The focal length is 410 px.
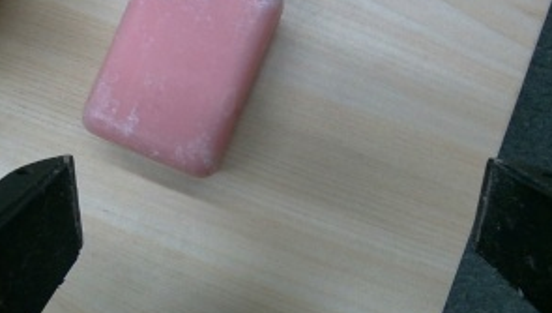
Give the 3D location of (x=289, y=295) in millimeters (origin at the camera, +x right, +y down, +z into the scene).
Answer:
(5, 59, 176)

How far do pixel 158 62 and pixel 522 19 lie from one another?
0.151 m

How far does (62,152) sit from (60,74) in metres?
0.035

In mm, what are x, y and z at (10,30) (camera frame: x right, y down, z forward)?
(-118, -56, 169)

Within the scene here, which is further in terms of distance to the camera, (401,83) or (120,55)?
(401,83)

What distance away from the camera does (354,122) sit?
0.175m

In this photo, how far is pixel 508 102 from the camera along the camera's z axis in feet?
0.581

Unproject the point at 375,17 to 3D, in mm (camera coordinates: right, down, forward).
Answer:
(42, -59, 175)

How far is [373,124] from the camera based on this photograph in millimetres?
175

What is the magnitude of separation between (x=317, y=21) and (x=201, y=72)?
6.1 centimetres

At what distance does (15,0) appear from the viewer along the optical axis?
169mm

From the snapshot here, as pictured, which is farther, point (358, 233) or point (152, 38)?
point (358, 233)

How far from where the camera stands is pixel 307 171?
0.574ft

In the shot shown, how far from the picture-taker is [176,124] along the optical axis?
142 mm

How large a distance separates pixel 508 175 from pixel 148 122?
108mm

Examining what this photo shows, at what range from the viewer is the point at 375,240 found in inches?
6.95

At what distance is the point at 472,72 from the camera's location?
176mm

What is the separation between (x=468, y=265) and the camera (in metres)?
0.840

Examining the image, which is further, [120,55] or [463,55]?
[463,55]

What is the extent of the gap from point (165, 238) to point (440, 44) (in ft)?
0.470

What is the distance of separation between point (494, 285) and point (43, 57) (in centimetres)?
90.8
